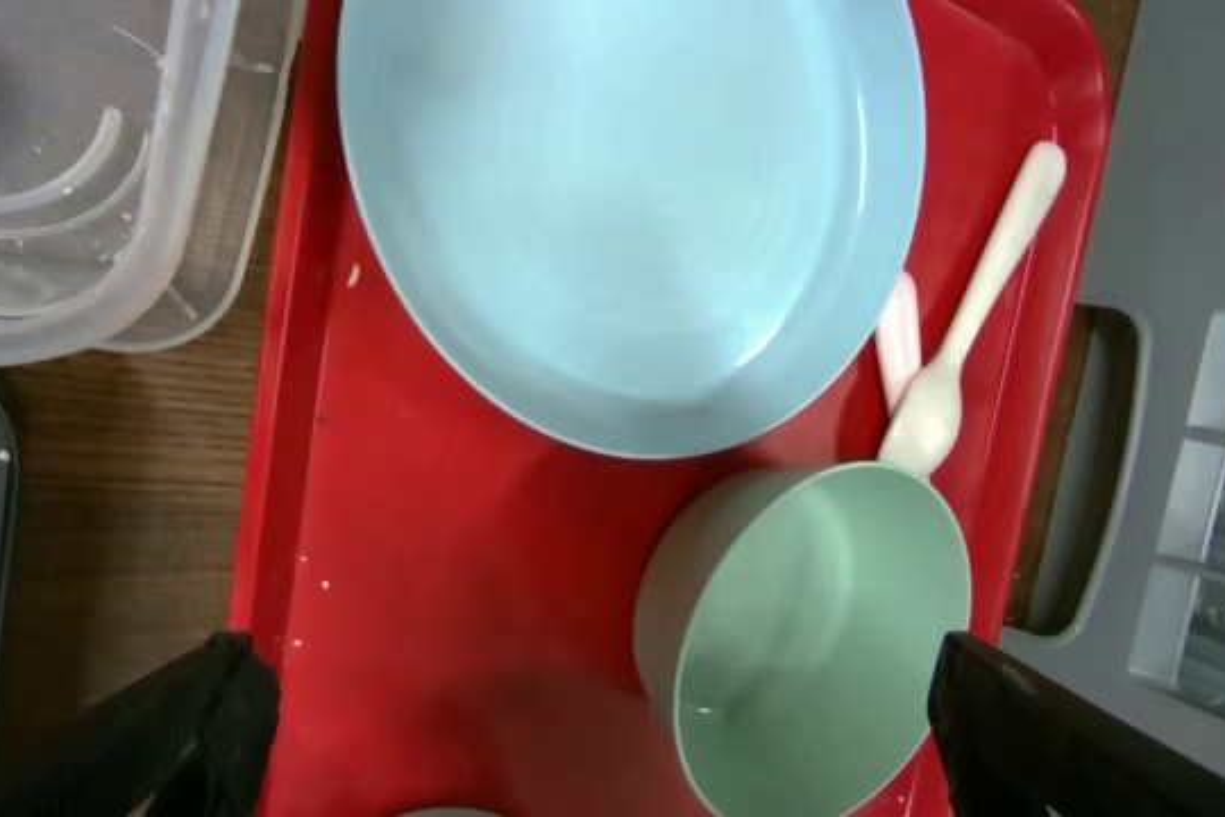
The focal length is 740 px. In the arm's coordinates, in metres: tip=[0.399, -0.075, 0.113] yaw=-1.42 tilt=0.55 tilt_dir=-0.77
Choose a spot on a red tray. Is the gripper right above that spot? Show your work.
Red tray: pixel (450, 536)
Going straight down, the gripper lands at: (410, 478)
Offset right in the image: about 0.011 m
Offset up in the image: about -0.018 m
Image right, in the arm's axes = (cos(yaw), sin(yaw)) = (cos(-1.42), sin(-1.42)) = (0.150, -0.989)
Image up, in the arm's axes = (-sin(yaw), cos(yaw)) = (0.989, 0.150)
Move = offset right * image right + offset up * image up = 0.011 * (0.150, -0.989) + (-0.018) * (0.989, 0.150) = (-0.016, -0.014) m
New position = tip + move = (0.399, -0.075) + (-0.016, -0.014) = (0.383, -0.089) m
Distance to move = sqrt((-0.016)^2 + (-0.014)^2) = 0.021 m
Lined up (within 0.02 m)? 0.021 >= 0.02, so no
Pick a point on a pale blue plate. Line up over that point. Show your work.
Pale blue plate: pixel (636, 162)
Going straight down, the gripper lands at: (410, 478)
Offset right in the image: about 0.067 m
Offset up in the image: about 0.090 m
Image right, in the arm's axes = (cos(yaw), sin(yaw)) = (cos(-1.42), sin(-1.42)) = (0.150, -0.989)
Image up, in the arm's axes = (-sin(yaw), cos(yaw)) = (0.989, 0.150)
Move = offset right * image right + offset up * image up = 0.067 * (0.150, -0.989) + 0.090 * (0.989, 0.150) = (0.099, -0.053) m
New position = tip + move = (0.399, -0.075) + (0.099, -0.053) = (0.498, -0.128) m
Distance to move = sqrt(0.099^2 + (-0.053)^2) = 0.112 m
Already lined up (within 0.02 m)? 0.112 >= 0.02, so no
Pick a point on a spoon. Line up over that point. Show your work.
Spoon: pixel (924, 430)
Going straight down, the gripper lands at: (410, 478)
Offset right in the image: about 0.185 m
Offset up in the image: about 0.004 m
Image right, in the arm's axes = (cos(yaw), sin(yaw)) = (cos(-1.42), sin(-1.42)) = (0.150, -0.989)
Image up, in the arm's axes = (-sin(yaw), cos(yaw)) = (0.989, 0.150)
Move = offset right * image right + offset up * image up = 0.185 * (0.150, -0.989) + 0.004 * (0.989, 0.150) = (0.032, -0.182) m
New position = tip + move = (0.399, -0.075) + (0.032, -0.182) = (0.431, -0.257) m
Distance to move = sqrt(0.032^2 + (-0.182)^2) = 0.185 m
Already lined up (within 0.02 m)? 0.185 >= 0.02, so no
